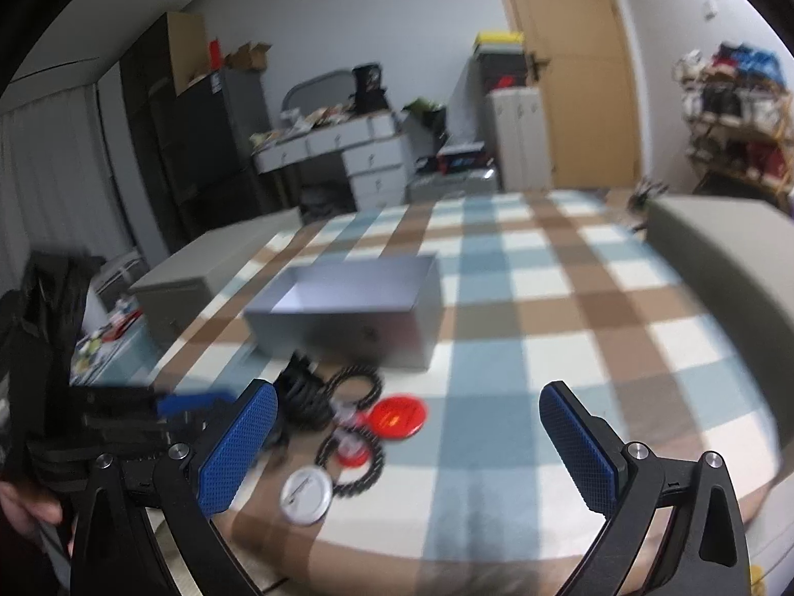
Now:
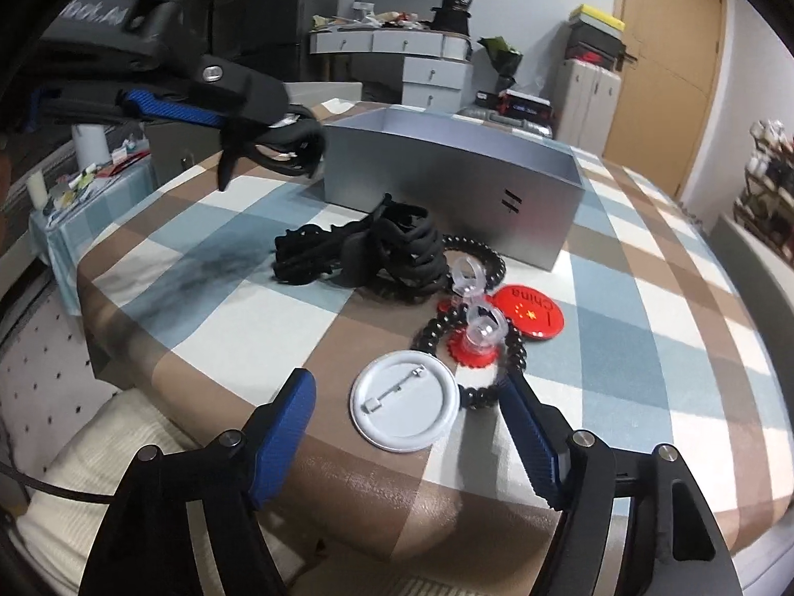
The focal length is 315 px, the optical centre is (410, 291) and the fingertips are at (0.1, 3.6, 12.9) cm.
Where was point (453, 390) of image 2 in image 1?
[327, 488]
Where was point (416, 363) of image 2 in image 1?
[308, 474]
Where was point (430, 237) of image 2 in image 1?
[304, 390]
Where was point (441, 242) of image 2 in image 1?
[325, 383]
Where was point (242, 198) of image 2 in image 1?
[213, 368]
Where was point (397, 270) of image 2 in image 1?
[292, 417]
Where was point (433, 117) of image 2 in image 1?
[327, 263]
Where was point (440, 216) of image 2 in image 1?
[337, 352]
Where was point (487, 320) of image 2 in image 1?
[350, 437]
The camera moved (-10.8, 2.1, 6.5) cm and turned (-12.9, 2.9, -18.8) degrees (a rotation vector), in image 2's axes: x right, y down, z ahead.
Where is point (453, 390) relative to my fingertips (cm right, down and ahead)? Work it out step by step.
In image 1: (327, 488)
Lens distortion: too large to triangulate
Depth: about 11.9 cm
Right of the camera: about 1.7 cm
Down from the camera: about 3.9 cm
Offset = (right, down, depth) - fingertips = (1.7, 3.9, 11.9) - (0.1, 3.6, 12.9) = (1.6, 0.3, -1.0) cm
If I closed now, would that point be between the fingertips? yes
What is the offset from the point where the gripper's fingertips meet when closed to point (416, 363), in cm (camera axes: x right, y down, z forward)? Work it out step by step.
In image 1: (308, 474)
Lens distortion: too large to triangulate
Depth: about 13.1 cm
Right of the camera = (x - centre x) * depth / focal length = (416 - 410) * 13.1 / 315 = 0.2 cm
Down from the camera = (y - centre y) * depth / focal length = (363 - 291) * 13.1 / 315 = 3.0 cm
Offset = (right, down, depth) - fingertips = (0.2, 3.0, 13.1) - (0.1, 3.6, 12.9) = (0.1, -0.6, 0.2) cm
If I closed now, would that point be between the fingertips? yes
